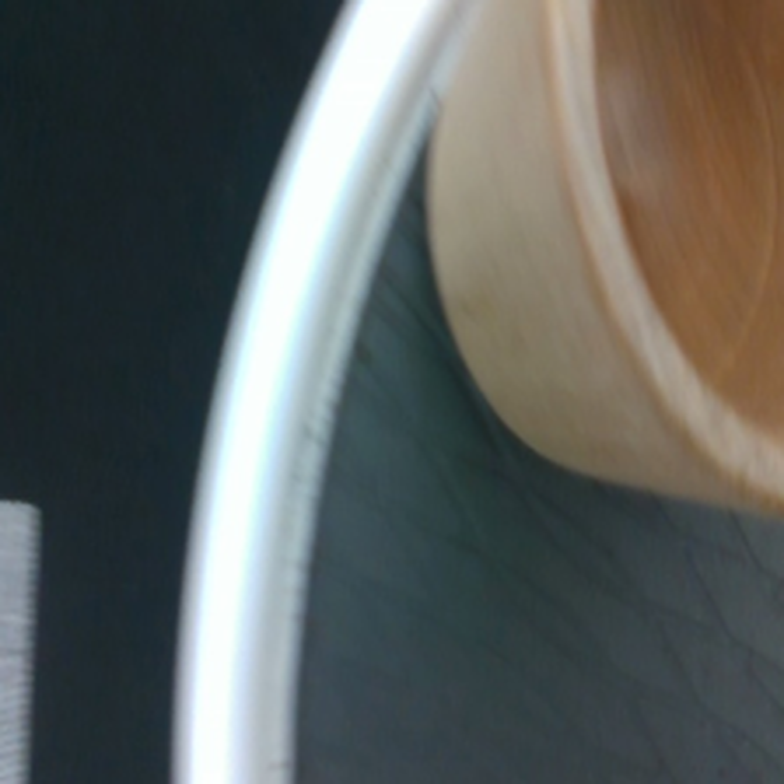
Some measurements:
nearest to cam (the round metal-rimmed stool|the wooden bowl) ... the wooden bowl
